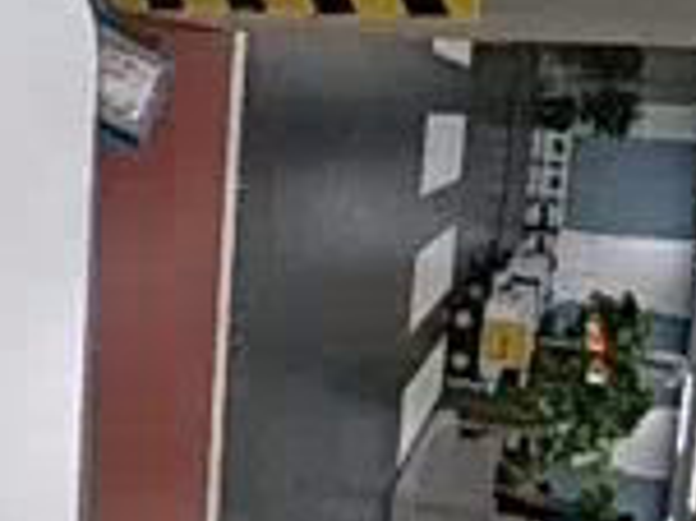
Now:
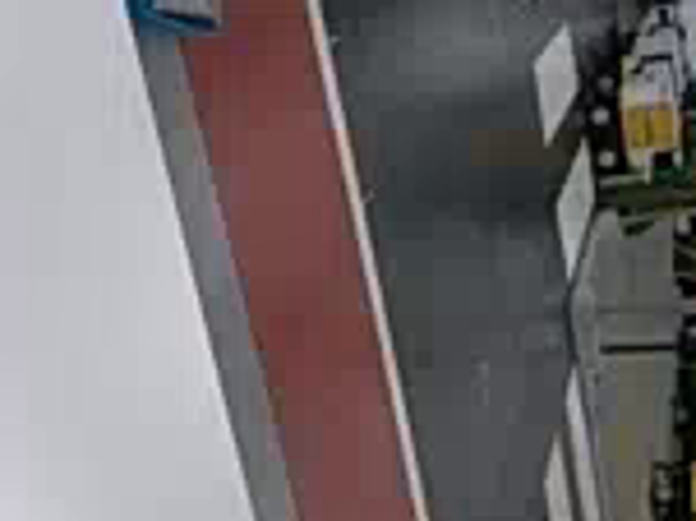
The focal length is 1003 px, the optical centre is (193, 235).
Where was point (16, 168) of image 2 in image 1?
out of view
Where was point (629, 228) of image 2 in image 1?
[464, 431]
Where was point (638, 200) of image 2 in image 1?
[478, 408]
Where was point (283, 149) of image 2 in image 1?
[169, 275]
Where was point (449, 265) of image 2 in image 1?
[292, 424]
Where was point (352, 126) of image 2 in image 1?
[238, 270]
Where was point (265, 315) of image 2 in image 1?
[107, 430]
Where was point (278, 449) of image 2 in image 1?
out of view
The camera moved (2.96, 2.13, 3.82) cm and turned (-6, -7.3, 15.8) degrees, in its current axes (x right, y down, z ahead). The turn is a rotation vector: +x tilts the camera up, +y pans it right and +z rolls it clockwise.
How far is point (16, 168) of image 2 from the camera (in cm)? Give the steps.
Same point in image 1: out of view, so can't triangulate
Depth by eye: about 39.2 cm
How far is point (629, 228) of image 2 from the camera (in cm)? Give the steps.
Same point in image 1: (464, 431)
Lens distortion: small
With the camera's turn undone = (464, 431) rotated by (6, 7.3, -15.8) degrees = (632, 230)
Disparity in x = 632 - 629 = 3 px, too small to triangulate
Depth by eye: about 857.1 cm
